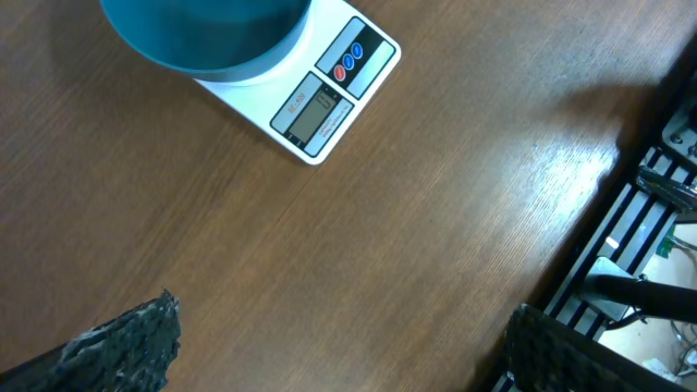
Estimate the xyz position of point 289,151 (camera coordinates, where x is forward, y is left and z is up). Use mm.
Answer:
(361, 61, 45)

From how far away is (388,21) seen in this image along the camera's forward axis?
37.7cm

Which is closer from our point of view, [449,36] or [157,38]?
[157,38]

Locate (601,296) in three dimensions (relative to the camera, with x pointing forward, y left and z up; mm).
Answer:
(332, -240, -95)

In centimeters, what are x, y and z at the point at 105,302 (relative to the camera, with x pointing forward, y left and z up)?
(34.1, 23.8, -10.3)

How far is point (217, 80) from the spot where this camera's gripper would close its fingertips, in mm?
254

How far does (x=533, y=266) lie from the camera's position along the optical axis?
1.181 ft

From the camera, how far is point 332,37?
35.0 cm

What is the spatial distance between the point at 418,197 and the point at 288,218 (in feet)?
0.439

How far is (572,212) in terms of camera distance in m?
0.366

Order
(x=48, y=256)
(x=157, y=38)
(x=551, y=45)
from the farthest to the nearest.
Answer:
(x=551, y=45) → (x=48, y=256) → (x=157, y=38)

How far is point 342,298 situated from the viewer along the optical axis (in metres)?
0.350

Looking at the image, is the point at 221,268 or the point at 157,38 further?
the point at 221,268

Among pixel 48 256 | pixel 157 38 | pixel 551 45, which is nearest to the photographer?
pixel 157 38

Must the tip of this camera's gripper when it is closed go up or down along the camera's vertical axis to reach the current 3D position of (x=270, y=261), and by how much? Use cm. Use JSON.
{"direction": "down", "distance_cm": 3.1}

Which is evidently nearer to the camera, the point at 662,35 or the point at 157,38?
the point at 157,38

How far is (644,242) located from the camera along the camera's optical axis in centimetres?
34.8

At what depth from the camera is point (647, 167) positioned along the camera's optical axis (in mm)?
352

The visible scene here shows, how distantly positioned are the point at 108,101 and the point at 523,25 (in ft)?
1.464

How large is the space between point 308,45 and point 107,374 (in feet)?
1.095

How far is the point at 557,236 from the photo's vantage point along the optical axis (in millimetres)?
364

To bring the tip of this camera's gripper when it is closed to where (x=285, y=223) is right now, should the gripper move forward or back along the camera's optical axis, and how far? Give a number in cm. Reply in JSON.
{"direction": "forward", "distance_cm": 25.9}

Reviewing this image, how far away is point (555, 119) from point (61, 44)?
524mm

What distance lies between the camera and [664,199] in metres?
0.351

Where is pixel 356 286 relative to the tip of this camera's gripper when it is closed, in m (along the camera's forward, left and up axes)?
(0.256, -0.008, -0.056)

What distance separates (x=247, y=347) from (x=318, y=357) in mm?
70

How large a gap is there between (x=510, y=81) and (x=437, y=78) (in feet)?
0.260
